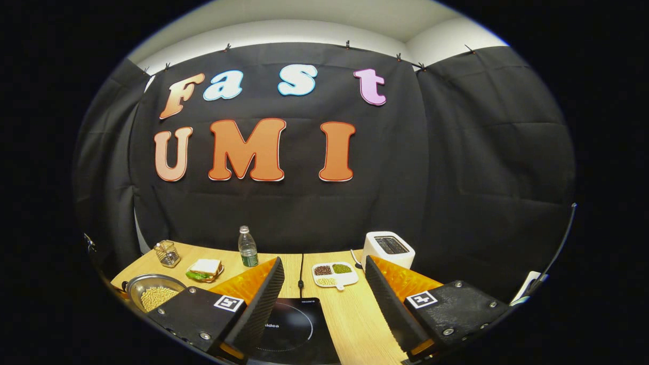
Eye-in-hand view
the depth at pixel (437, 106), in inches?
~30.0 inches
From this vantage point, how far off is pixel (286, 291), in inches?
~16.4 inches
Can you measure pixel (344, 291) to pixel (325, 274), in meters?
~0.105 meters
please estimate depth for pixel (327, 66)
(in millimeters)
~703 millimeters
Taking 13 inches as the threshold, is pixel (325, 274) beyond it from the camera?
yes
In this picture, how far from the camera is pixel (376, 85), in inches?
~30.6 inches
